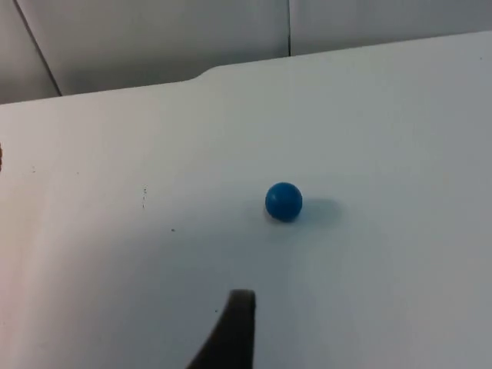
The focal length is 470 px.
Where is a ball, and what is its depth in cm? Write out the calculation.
Location: (284, 201)
Opposite edges: (277, 219), (290, 183)
Size in pixels = √((290 - 277)² + (219 - 183)²) = 38 px
True size ≈ 4.3 cm
Depth = focal length × true size / size in pixels = 470 × 4.3 / 38 = 53.2 cm
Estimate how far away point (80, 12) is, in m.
0.712
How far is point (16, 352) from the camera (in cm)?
46.6
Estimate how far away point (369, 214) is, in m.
0.530
